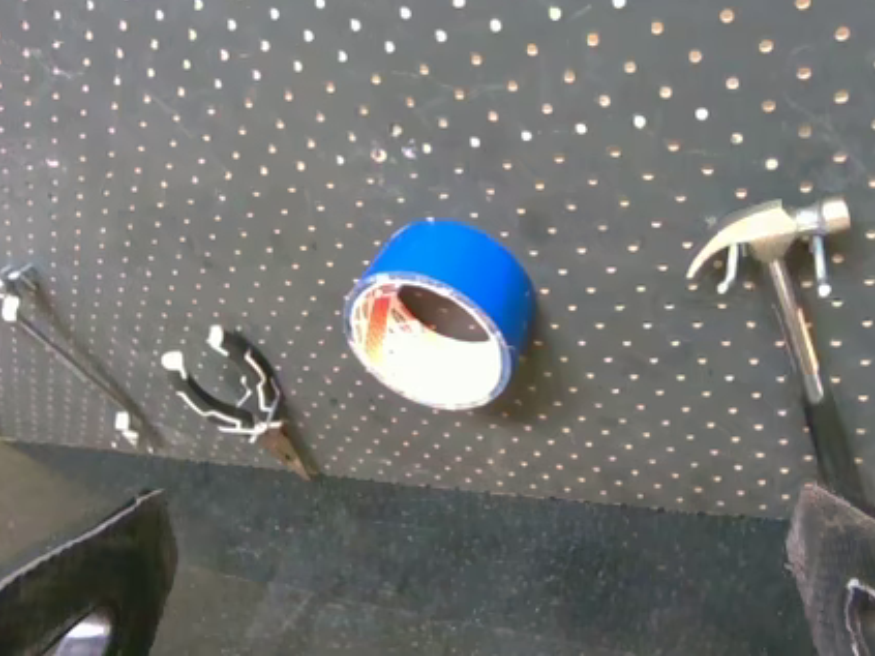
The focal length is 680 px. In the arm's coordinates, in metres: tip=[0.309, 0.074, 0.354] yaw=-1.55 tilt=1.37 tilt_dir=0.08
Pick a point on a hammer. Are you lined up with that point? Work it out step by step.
Hammer: at (787, 315)
Spot straight below the gripper: below the picture
Offset right in the picture ≈ 0.094 m
Offset up in the picture ≈ 0.178 m
Picture right, in the arm's axes = (cos(yaw), sin(yaw)) = (cos(-1.55), sin(-1.55)) = (0.021, -1.000)
Picture up, in the arm's axes = (-sin(yaw), cos(yaw)) = (1.000, 0.021)
Move = offset right * picture right + offset up * picture up = 0.094 * (0.021, -1.000) + 0.178 * (1.000, 0.021) = (0.180, -0.090) m
New position = tip + move = (0.309, 0.074) + (0.180, -0.090) = (0.489, -0.016) m
Length of the move = sqrt(0.180^2 + (-0.090)^2) = 0.201 m
Lined up (within 0.02 m)? 0.201 >= 0.02, so no
